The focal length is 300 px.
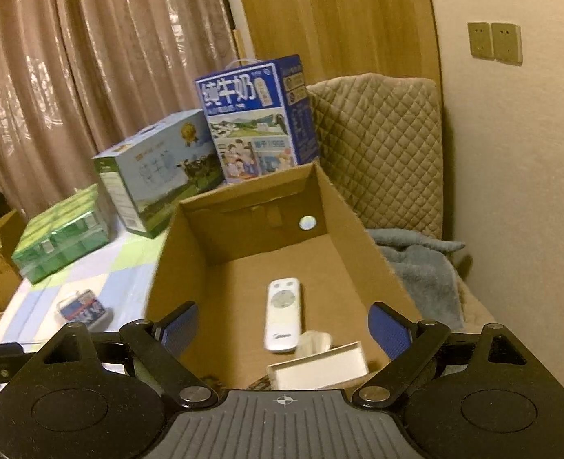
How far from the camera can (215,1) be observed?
1144 millimetres

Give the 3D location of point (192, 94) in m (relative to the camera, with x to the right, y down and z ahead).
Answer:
(-0.440, -0.662, 1.360)

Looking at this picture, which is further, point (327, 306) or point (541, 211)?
point (541, 211)

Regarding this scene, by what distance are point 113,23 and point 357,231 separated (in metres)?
1.659

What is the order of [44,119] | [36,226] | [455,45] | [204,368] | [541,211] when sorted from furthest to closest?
1. [44,119]
2. [36,226]
3. [455,45]
4. [541,211]
5. [204,368]

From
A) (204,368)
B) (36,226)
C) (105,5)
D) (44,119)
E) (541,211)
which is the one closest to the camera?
(204,368)

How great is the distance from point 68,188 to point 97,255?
1.283 m

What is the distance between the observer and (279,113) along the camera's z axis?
562 millimetres

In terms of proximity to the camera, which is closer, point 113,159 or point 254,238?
point 254,238

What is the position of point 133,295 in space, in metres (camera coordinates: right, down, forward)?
(-0.264, 0.116, 0.488)

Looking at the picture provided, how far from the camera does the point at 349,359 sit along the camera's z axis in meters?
0.259

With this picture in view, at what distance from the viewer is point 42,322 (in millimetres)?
468

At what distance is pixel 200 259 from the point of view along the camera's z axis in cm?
45.8

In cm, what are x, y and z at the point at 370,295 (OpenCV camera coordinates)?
(9.5, 7.1, 31.5)

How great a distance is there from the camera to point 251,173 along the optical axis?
2.277 feet

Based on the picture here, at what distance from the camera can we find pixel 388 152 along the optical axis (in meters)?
0.733

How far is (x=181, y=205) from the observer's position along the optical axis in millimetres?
437

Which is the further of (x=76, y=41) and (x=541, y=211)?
(x=76, y=41)

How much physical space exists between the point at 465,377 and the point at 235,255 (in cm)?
45.8

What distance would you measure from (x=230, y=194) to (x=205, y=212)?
1.85 inches

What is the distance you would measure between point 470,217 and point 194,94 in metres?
1.302

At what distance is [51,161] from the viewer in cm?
140.9

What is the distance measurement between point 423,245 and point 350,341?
533 millimetres
